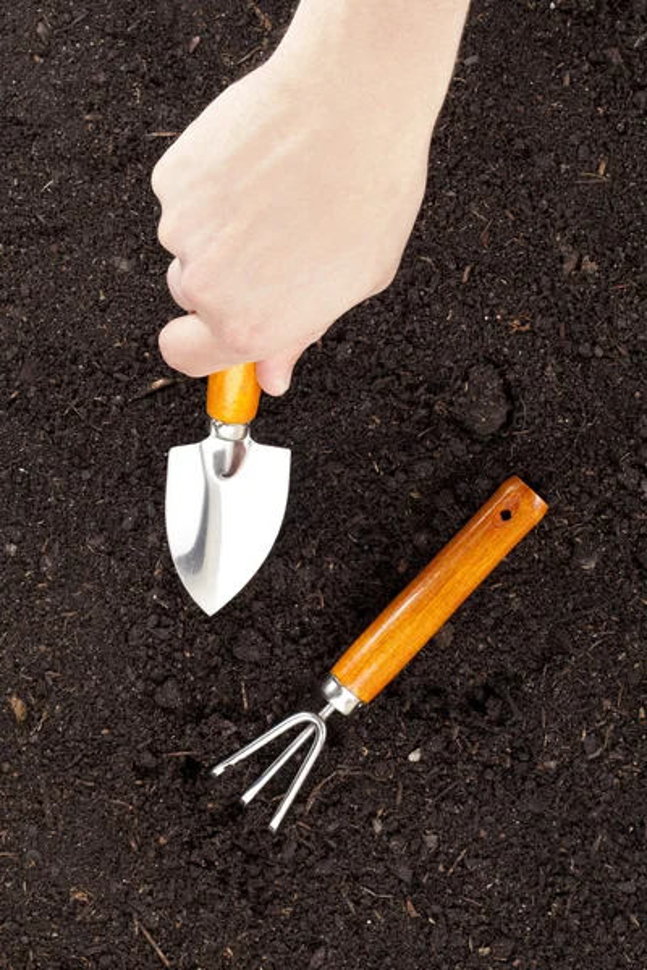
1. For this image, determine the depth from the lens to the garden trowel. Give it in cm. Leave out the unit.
53.9
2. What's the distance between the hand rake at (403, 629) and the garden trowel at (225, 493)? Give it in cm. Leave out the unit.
7.8
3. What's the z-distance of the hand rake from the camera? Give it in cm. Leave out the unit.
52.8
